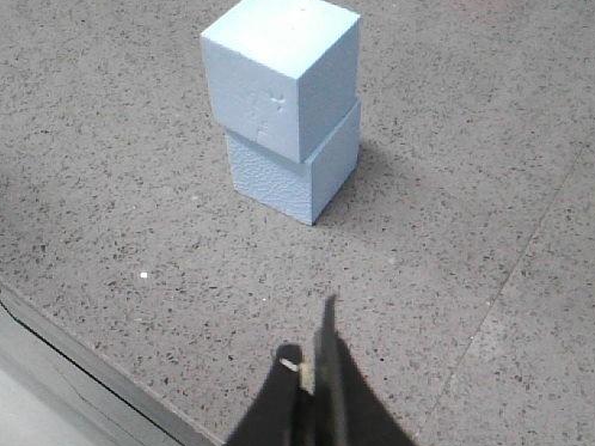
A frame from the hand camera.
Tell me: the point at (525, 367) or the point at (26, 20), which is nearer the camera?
The point at (525, 367)
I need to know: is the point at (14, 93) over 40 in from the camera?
No
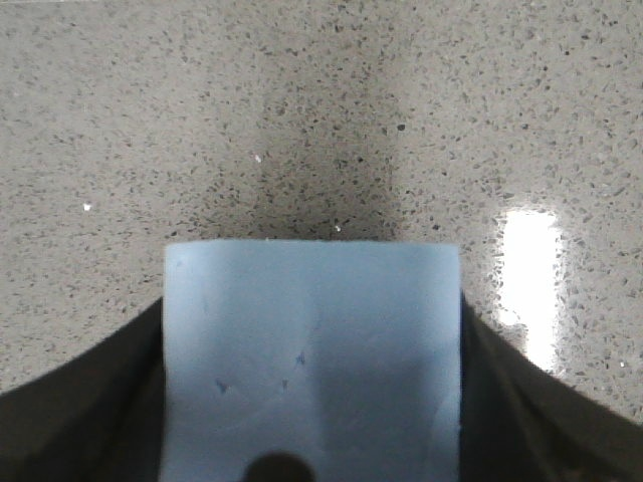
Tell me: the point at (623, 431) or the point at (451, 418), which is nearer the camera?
The point at (623, 431)
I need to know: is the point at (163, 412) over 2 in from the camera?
Yes
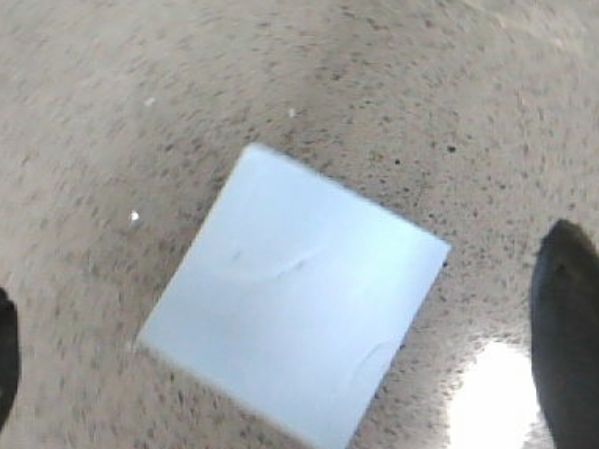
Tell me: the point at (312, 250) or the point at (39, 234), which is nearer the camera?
The point at (312, 250)
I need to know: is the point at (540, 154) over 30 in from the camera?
No
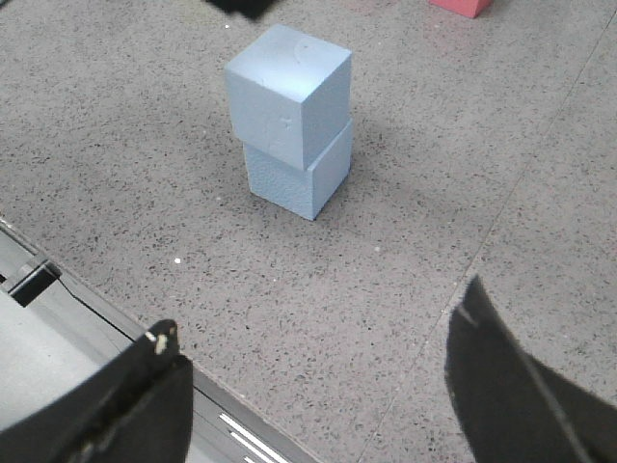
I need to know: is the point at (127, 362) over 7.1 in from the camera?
No
